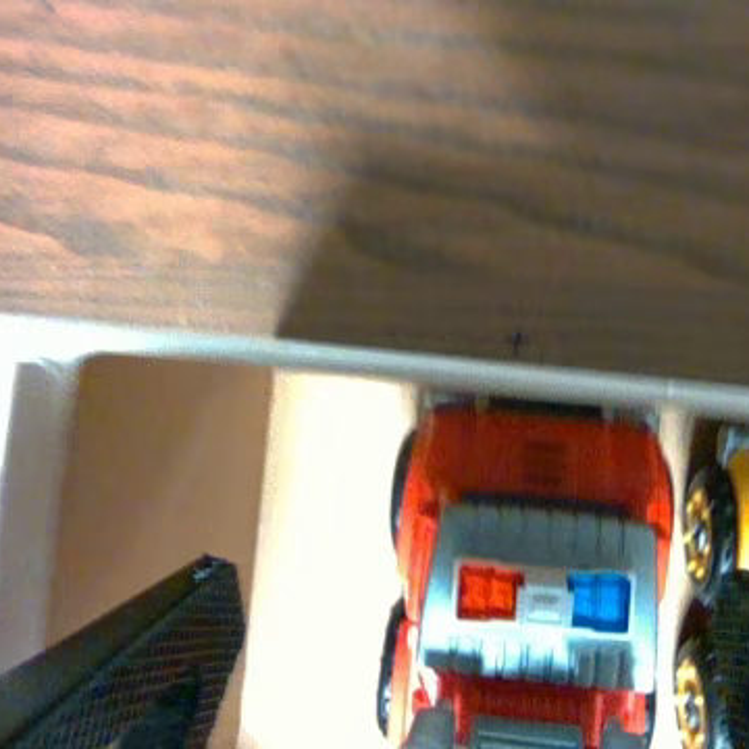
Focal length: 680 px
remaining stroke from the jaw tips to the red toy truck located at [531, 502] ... 0.03 meters
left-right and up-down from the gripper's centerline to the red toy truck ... 0.01 meters right / 0.00 meters up
